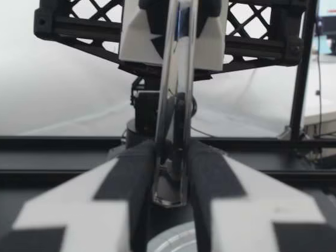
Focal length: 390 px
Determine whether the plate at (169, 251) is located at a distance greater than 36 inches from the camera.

No

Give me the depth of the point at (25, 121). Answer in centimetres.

That's 94.5 centimetres.

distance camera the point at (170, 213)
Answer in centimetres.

It's 62.3 centimetres away.

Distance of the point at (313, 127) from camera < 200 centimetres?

Yes

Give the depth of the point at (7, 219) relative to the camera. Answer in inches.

The camera is 23.9 inches from the point at (7, 219).

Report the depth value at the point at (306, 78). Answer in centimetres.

85.3 centimetres, roughly.

